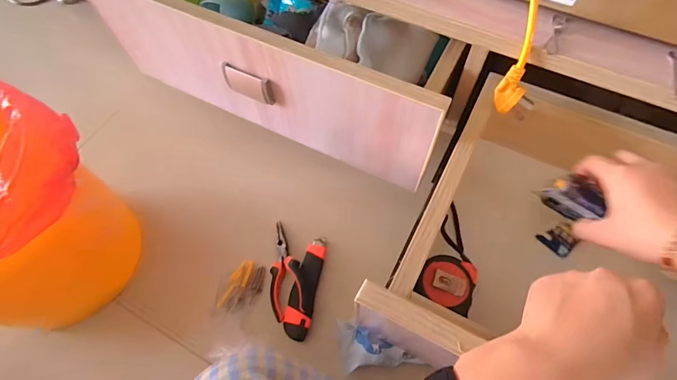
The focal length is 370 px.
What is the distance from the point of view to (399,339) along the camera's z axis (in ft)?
1.68

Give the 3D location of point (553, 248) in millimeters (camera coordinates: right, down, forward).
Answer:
(258, 71, 445)

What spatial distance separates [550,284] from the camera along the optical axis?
28.0cm

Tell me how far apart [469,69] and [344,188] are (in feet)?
1.59

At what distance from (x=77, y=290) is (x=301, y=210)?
19.39 inches

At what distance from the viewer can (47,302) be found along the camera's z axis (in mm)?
415

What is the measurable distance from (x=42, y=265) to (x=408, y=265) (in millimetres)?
368

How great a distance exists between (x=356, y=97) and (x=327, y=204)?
1.648 feet

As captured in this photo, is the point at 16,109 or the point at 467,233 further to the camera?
the point at 467,233

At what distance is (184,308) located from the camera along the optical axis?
0.75 metres

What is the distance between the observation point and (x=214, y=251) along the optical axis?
805mm

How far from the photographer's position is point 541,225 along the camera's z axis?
0.46 metres

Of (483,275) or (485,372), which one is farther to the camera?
(483,275)

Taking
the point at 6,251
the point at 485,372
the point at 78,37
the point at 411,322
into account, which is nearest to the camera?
the point at 485,372

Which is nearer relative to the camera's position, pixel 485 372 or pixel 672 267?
pixel 485 372

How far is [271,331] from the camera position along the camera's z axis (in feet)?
1.72

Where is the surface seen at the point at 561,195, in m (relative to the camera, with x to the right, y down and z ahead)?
(0.231, 0.005, 0.384)

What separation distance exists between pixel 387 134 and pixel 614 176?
22.6 centimetres

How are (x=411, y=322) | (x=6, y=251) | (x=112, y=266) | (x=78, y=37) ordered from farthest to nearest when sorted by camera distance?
(x=78, y=37) → (x=112, y=266) → (x=6, y=251) → (x=411, y=322)

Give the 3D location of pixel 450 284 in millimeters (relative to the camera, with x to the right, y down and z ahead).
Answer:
(113, 96, 377)

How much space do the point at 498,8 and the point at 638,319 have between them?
31.8 centimetres

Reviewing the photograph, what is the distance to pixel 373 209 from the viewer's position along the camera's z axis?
0.88 m

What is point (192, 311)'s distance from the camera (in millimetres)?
761
